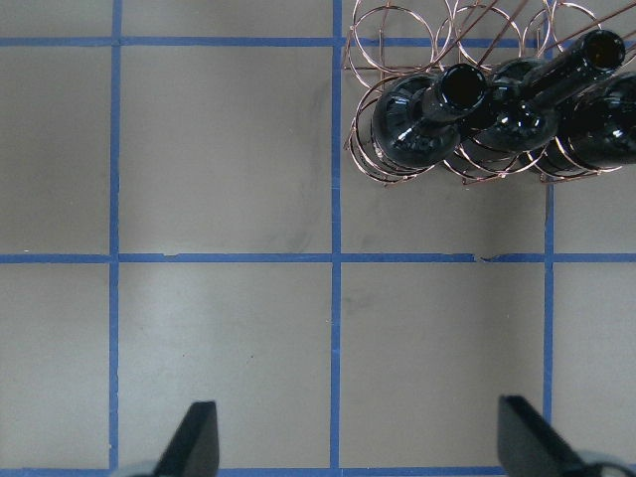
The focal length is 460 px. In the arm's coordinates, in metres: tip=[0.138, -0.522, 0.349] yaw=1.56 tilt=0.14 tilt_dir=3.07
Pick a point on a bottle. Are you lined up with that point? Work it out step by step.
Bottle: at (418, 111)
Where the gripper would land: (329, 305)
Gap right in the picture ≈ 0.060 m
Gap up in the picture ≈ 0.154 m
Picture right, in the arm's axes = (cos(yaw), sin(yaw)) = (cos(1.56), sin(1.56)) = (0.011, 1.000)
Picture up, in the arm's axes = (-sin(yaw), cos(yaw)) = (-1.000, 0.011)
Move = gap right * picture right + gap up * picture up = 0.060 * (0.011, 1.000) + 0.154 * (-1.000, 0.011) = (-0.153, 0.062) m
Goal = tip + move = (0.138, -0.522) + (-0.153, 0.062) = (-0.015, -0.460) m
Distance to move = sqrt((-0.153)^2 + 0.062^2) = 0.165 m
Lined up (within 0.02 m)? 0.165 >= 0.02, so no
